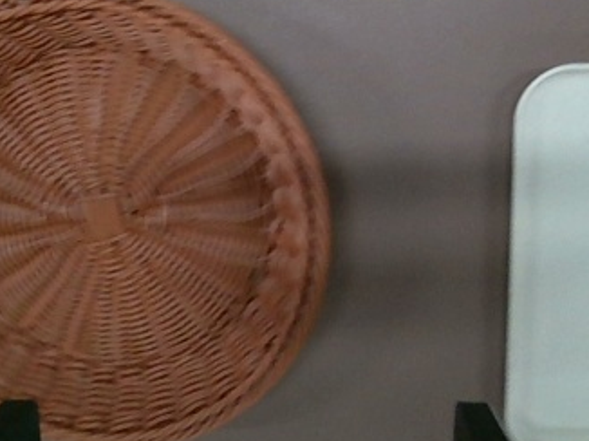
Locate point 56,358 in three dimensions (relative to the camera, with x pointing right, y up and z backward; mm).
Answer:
(-164, -95, -491)

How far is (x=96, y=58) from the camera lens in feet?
1.435

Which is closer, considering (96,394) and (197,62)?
(197,62)

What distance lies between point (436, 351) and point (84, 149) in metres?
0.270

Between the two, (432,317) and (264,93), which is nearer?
(264,93)

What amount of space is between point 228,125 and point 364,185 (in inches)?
3.74

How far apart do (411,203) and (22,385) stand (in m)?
0.284

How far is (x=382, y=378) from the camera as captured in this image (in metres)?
0.488

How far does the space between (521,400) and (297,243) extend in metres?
0.196

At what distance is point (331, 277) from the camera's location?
472mm

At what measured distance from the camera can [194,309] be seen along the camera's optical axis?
1.552 ft

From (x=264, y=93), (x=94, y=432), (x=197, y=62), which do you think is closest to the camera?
(x=264, y=93)

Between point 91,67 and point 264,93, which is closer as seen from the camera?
point 264,93

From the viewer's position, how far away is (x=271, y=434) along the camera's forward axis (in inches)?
19.95

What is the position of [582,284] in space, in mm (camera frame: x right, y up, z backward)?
(188, -42, -456)

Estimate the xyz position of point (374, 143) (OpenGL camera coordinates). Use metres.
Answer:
(0.052, 0.049, -0.447)

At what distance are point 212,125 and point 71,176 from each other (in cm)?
10.0

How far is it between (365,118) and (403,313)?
134mm

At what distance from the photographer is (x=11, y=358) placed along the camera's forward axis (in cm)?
48.1

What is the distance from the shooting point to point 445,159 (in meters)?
0.445

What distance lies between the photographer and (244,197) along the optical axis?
0.452m

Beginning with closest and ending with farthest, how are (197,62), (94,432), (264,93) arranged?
1. (264,93)
2. (197,62)
3. (94,432)

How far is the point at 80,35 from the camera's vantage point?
42.2cm
